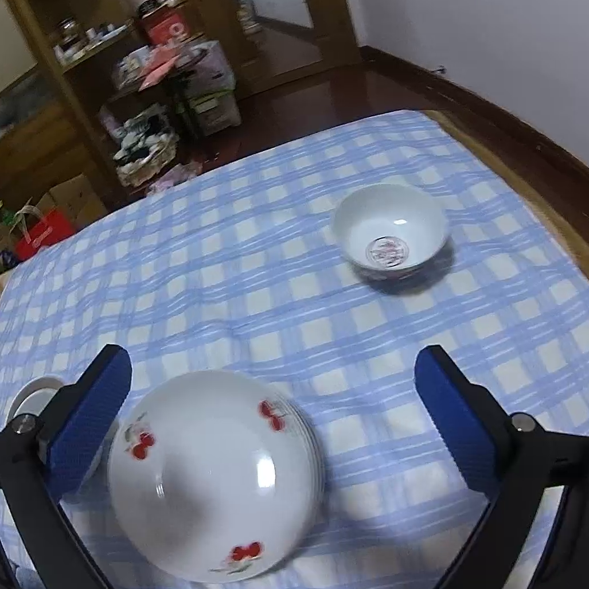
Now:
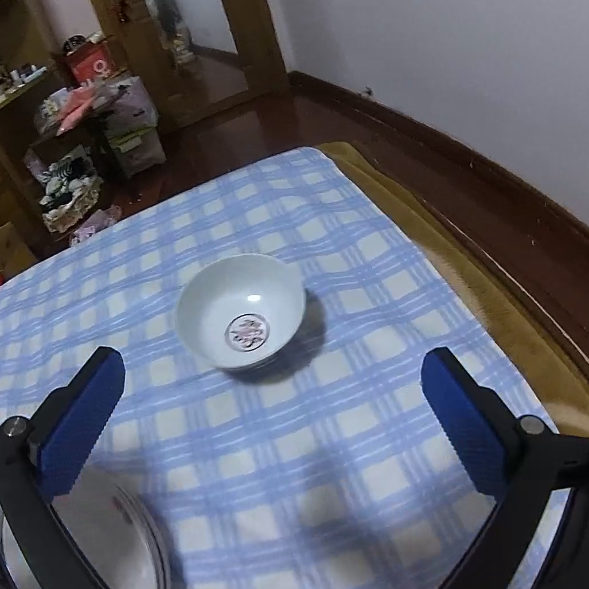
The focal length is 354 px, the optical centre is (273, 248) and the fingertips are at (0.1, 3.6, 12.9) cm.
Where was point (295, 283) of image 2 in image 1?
[435, 211]
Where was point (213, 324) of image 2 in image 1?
[357, 243]
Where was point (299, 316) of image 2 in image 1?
[439, 239]
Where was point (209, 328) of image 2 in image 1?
[353, 245]
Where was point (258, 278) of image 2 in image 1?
[403, 205]
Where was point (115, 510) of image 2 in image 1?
[261, 417]
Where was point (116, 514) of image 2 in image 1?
[262, 421]
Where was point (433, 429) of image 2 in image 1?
[547, 337]
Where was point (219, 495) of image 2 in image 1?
[370, 394]
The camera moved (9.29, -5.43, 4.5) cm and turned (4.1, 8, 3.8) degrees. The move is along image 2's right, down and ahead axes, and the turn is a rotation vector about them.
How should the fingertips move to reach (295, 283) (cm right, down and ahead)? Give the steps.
Match in image 1: (435, 211)
Lens distortion: too large to triangulate
Depth ~ 29.6 cm
Right of the camera = (x - centre x) * depth / focal length = (295 - 273) * 29.6 / 354 = 1.8 cm
Down from the camera = (y - centre y) * depth / focal length = (283 - 248) * 29.6 / 354 = 2.9 cm
Offset = (right, down, depth) - fingertips = (1.8, 2.9, 29.6) - (0.1, 3.6, 12.9) = (1.7, -0.7, 16.7) cm
Between the fingers? no
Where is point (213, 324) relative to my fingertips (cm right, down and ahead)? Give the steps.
Match in image 1: (357, 243)
Lens distortion: small
Corrected for the turn = (357, 243) rotated by (-4.1, -8, -3.8) degrees = (307, 264)
Shift in x = 307 - 213 = 94 px
Pixels from centre = 307 - 273 = 34 px
Depth = (focal length * move right - pixels from centre * move ahead) / shift = (354 * 9.29 - 34 * 4.5) / 94 = (3288.66 - 153) / 94 = 3135.66 / 94 = 33.4 cm
Right of the camera ~ -5.8 cm
Down from the camera ~ 7.4 cm
Offset = (right, down, depth) - fingertips = (-5.8, 7.4, 33.4) - (0.1, 3.6, 12.9) = (-5.9, 3.8, 20.5) cm
Between the fingers? no
